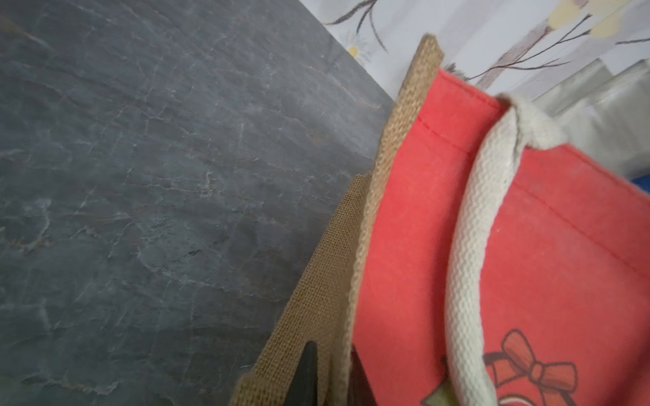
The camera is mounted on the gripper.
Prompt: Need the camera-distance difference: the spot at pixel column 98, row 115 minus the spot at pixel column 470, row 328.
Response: ~4.2cm

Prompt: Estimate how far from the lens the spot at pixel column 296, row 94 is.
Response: ~27.0cm

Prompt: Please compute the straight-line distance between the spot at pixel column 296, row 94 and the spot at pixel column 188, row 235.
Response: ~19.0cm

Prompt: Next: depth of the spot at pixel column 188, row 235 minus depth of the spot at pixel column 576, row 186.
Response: ~4.5cm

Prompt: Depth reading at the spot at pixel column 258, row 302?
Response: ~16.7cm

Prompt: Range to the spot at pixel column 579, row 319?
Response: ~12.0cm

